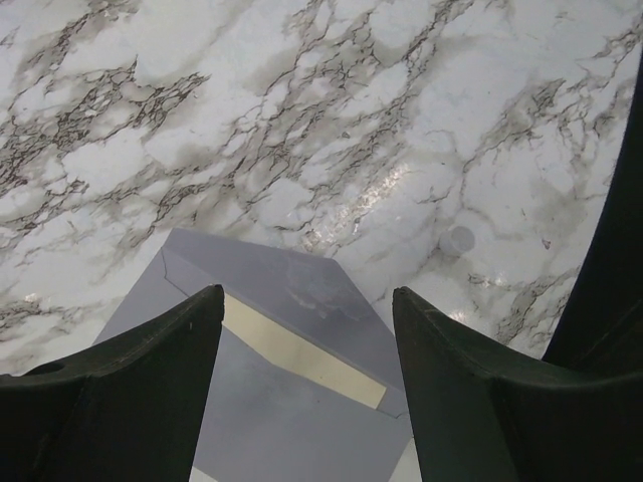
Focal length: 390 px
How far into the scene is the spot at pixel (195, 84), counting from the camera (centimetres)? 30.7 cm
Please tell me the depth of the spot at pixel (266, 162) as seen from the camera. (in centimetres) 30.1 cm
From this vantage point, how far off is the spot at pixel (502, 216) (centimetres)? 31.5 cm
